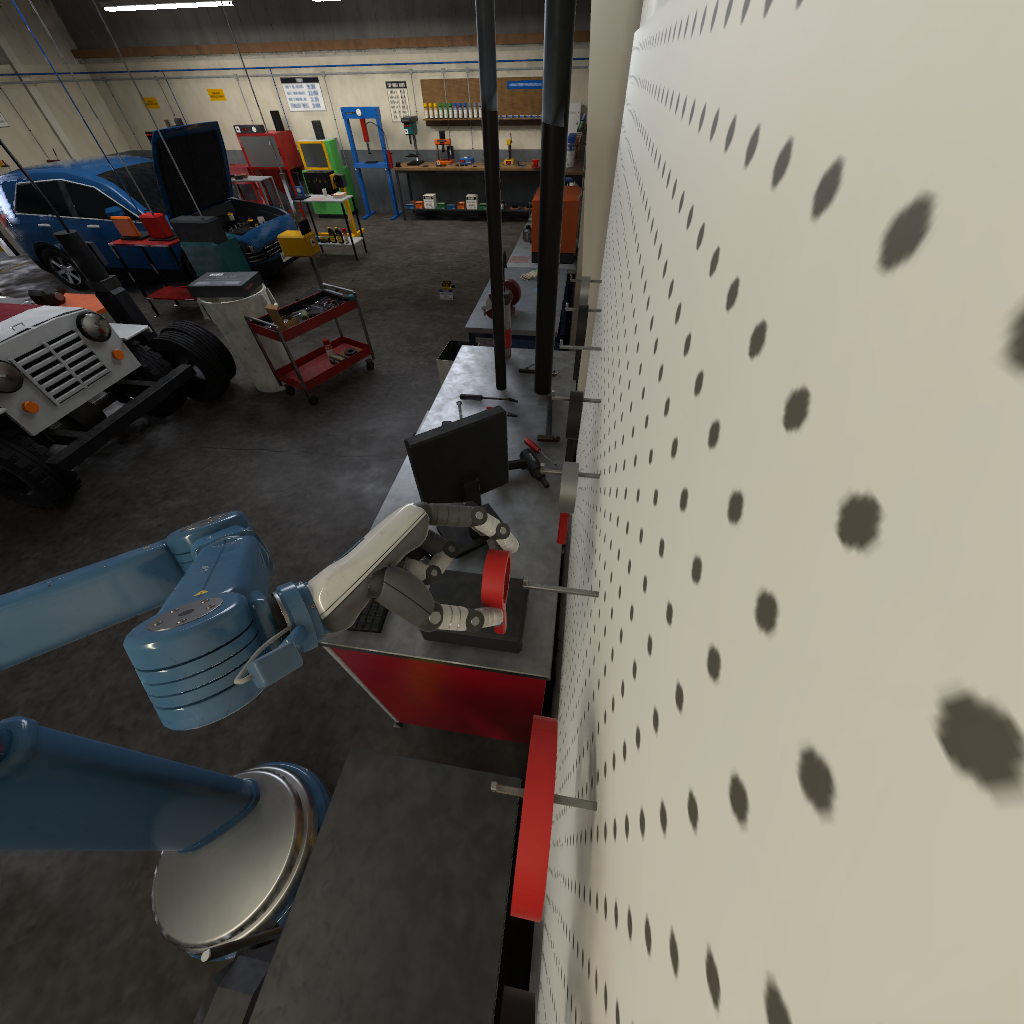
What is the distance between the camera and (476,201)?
27.275ft

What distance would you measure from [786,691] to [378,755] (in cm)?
115.6

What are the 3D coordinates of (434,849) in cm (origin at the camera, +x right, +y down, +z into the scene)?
(-17.5, 76.1, 88.1)

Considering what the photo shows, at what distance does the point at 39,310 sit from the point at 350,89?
27.736ft

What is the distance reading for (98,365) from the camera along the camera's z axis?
3.105 metres

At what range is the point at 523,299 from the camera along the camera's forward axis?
338.1 centimetres

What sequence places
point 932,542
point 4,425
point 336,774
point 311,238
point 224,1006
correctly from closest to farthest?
point 932,542, point 224,1006, point 336,774, point 4,425, point 311,238

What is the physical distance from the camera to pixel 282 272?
21.814 ft

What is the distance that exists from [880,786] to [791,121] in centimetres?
17.4

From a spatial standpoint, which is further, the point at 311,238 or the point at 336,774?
the point at 311,238

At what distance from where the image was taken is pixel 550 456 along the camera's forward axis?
5.604 feet

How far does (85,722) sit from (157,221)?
5.732m

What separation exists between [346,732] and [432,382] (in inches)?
133.31

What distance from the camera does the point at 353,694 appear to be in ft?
7.042

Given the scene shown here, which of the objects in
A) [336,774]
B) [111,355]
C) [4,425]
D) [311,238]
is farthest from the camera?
[311,238]

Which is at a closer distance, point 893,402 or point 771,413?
point 893,402

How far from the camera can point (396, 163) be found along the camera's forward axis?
803.9cm

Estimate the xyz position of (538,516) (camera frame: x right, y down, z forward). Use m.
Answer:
(0.101, 0.017, 1.483)

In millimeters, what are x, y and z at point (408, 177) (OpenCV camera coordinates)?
(-2292, -7409, 8649)

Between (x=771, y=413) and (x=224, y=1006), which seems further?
(x=224, y=1006)

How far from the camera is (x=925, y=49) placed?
0.072 metres

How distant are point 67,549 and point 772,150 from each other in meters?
4.303

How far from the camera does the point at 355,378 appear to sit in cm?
433.3
